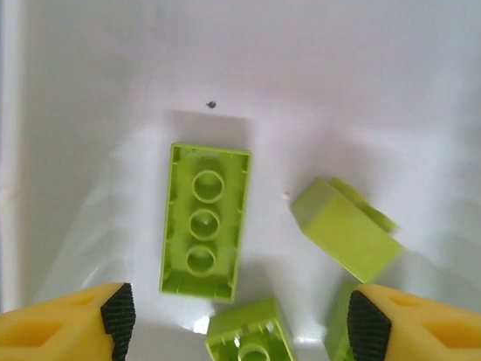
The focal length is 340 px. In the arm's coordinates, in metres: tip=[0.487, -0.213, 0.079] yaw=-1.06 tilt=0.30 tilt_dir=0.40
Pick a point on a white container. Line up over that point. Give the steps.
White container: pixel (354, 67)
Going straight down, the gripper lands at: (238, 238)
Error right in the image ~ 0.049 m
Error up in the image ~ 0.069 m
Image right, in the arm's axes = (cos(yaw), sin(yaw)) = (cos(-1.06), sin(-1.06)) = (0.489, -0.872)
Image up, in the arm's axes = (-sin(yaw), cos(yaw)) = (0.872, 0.489)
Move = error right * image right + error up * image up = 0.049 * (0.489, -0.872) + 0.069 * (0.872, 0.489) = (0.084, -0.009) m
Target = tip + move = (0.487, -0.213) + (0.084, -0.009) = (0.571, -0.222) m
Length of the move = sqrt(0.084**2 + (-0.009)**2) = 0.084 m
Lined up before moving (within 0.02 m)? 0.084 >= 0.02, so no
